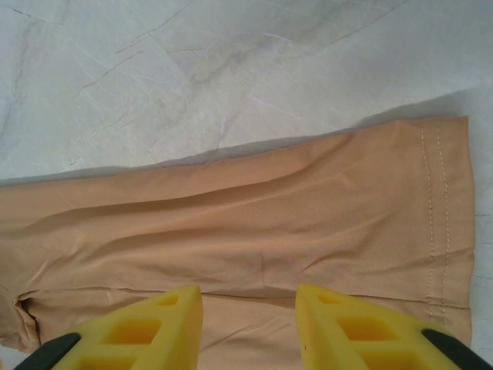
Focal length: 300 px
Q1. distance gripper fingertips→the tan t-shirt @ (269, 223)?
A1. Around 10.3 centimeters

